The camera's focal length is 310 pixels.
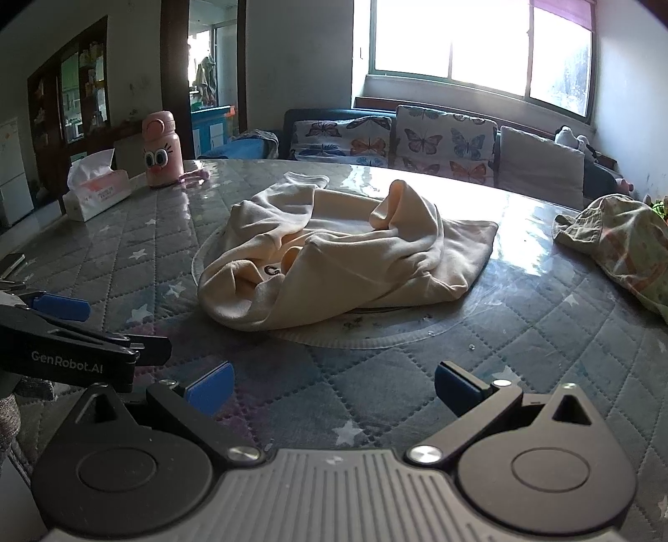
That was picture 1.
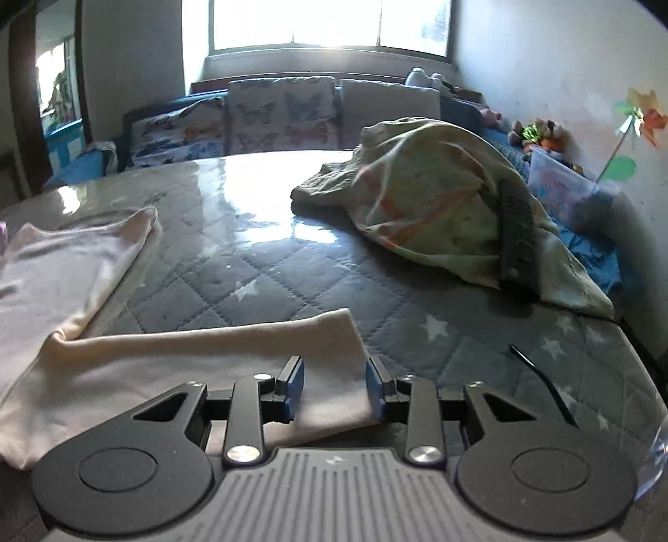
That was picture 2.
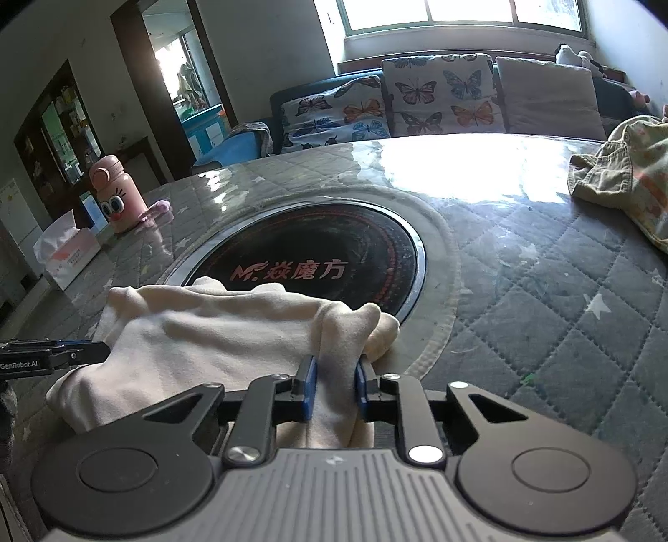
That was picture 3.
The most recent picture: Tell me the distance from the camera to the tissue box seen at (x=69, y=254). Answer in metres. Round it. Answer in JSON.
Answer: {"value_m": 0.41}
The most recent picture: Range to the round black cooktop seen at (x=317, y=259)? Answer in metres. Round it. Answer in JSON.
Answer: {"value_m": 0.28}
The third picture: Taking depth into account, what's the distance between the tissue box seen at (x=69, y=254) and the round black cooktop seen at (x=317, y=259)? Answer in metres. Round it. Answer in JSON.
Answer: {"value_m": 0.49}
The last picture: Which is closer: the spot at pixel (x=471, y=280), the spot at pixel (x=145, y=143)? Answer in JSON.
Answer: {"value": "spot at pixel (x=471, y=280)"}
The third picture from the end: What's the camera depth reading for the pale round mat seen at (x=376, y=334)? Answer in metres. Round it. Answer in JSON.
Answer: {"value_m": 0.22}
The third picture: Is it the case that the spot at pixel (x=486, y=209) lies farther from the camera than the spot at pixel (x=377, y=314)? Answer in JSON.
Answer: {"value": true}
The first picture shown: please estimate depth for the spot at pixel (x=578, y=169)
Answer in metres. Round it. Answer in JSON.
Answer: {"value_m": 1.36}
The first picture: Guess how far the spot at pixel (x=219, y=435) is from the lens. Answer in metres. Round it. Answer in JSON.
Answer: {"value_m": 0.06}
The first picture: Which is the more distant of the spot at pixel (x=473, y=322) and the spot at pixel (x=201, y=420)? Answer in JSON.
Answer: {"value": "spot at pixel (x=473, y=322)"}
